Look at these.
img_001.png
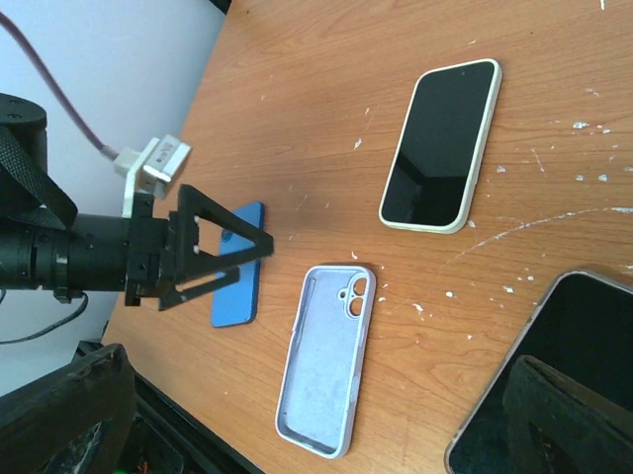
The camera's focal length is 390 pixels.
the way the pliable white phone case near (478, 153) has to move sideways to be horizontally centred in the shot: left.
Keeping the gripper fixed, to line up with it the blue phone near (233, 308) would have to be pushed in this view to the right.
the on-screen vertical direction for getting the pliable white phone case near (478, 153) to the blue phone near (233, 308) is down
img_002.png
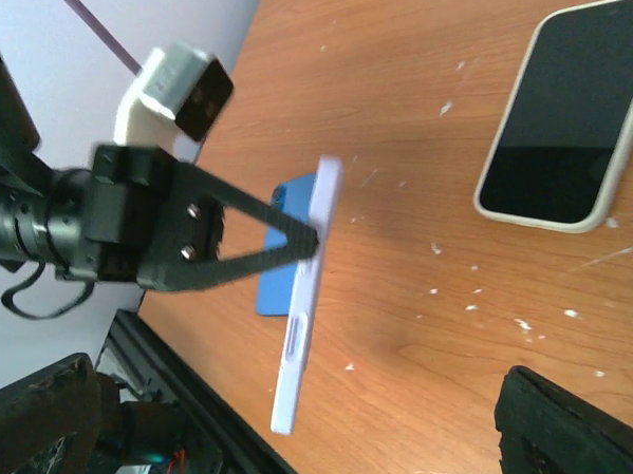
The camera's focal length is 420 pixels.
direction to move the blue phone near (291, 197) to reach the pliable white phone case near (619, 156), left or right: right
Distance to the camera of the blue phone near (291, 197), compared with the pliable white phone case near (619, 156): farther.
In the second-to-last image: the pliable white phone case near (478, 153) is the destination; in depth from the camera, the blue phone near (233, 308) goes closer
